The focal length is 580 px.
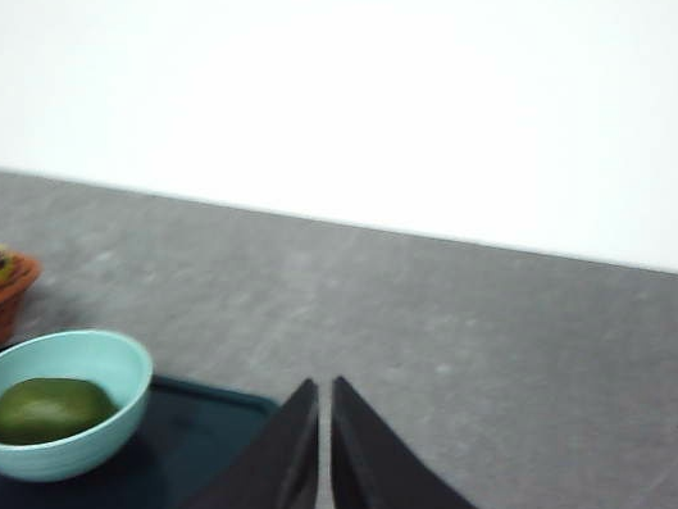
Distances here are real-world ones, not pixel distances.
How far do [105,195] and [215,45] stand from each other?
0.924 ft

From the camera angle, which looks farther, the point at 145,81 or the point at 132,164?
the point at 132,164

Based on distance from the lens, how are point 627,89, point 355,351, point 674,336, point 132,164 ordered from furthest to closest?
1. point 132,164
2. point 627,89
3. point 674,336
4. point 355,351

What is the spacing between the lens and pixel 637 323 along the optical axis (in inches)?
23.17

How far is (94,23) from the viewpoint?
759 mm

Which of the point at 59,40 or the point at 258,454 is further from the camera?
the point at 59,40

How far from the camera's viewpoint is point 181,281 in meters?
0.625

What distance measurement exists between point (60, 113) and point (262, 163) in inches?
12.41

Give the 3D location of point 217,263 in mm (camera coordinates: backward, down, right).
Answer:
(-665, 10, -141)

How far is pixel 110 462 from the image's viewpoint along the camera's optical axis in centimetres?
39.5

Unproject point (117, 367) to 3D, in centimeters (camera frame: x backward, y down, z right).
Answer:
(-42.3, 8.4, -16.4)

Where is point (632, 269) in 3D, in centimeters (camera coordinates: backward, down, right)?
(-69.3, 1.8, 34.4)

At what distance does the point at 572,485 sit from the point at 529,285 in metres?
0.285

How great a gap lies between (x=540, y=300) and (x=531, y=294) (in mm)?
15

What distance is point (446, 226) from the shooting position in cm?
74.3

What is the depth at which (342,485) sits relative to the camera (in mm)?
101

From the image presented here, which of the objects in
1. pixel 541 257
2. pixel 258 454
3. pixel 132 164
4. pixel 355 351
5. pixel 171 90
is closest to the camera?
pixel 258 454

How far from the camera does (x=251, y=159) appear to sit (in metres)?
0.778

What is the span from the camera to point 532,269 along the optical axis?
0.683 meters

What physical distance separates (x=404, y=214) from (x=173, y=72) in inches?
14.00

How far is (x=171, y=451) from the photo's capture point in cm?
40.6

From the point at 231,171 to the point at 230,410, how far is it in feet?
1.399

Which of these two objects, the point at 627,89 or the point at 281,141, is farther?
the point at 281,141
